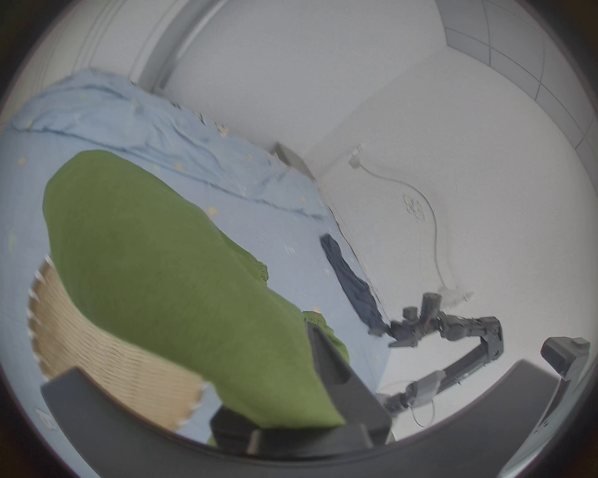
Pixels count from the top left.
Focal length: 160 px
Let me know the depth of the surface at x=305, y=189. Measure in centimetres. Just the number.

93.6

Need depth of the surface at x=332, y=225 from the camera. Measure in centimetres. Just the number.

117.9

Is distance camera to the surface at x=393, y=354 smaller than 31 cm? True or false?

False.

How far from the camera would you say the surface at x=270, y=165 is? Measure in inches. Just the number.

29.7

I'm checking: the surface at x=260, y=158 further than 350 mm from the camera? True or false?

True.

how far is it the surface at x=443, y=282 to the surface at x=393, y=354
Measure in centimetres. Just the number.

55.4

